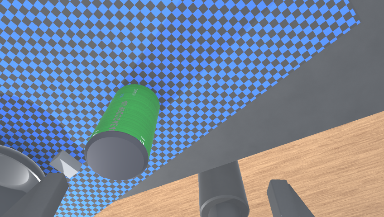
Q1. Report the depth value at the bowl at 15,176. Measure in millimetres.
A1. Somewhere near 430 mm.

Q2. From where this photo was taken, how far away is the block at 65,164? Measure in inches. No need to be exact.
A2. It's about 16 in away.

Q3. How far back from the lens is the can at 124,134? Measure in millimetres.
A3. It's about 249 mm away.

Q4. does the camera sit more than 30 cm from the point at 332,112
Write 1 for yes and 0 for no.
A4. 1

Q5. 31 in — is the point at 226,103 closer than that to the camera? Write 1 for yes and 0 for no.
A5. 1

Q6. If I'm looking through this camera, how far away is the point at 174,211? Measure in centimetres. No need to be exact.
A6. I'd estimate 155 cm.

